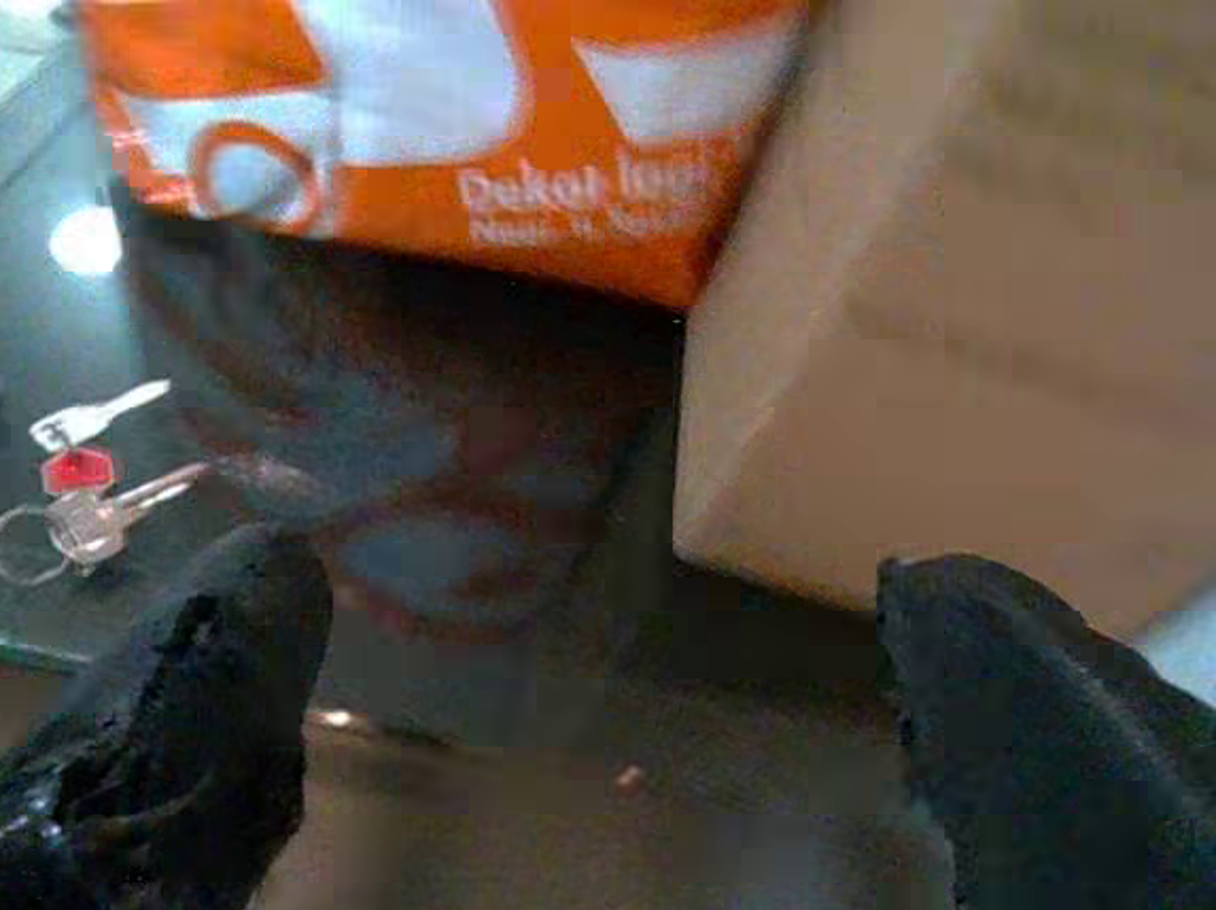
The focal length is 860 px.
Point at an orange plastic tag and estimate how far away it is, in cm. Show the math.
Location: (567, 138)
Endpoints: (117, 153), (748, 153)
Size in the image = 748 − 117 = 631 px
Actual size ≈ 25.5 cm
Depth = focal length × actual size / size in the image = 860 × 25.5 / 631 = 34.8 cm
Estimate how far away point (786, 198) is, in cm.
28.1
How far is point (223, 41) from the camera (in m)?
0.303
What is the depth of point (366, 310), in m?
0.361
